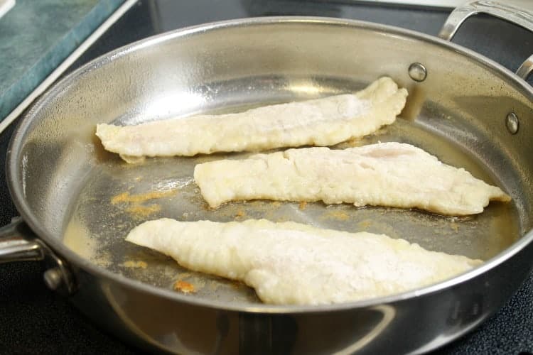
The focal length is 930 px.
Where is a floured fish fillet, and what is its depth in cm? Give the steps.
Location: (299, 258)
Edges: (126, 238), (478, 264)
Size in the image = sqrt((478 - 126)^2 + (264 - 238)^2) = 353 px
Real size ≈ 20.0 cm
Depth = focal length * real size / size in the image = 930 * 20.0 / 353 = 52.7 cm
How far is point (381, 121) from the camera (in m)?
0.66
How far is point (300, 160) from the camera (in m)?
0.61
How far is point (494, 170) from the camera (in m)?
0.63
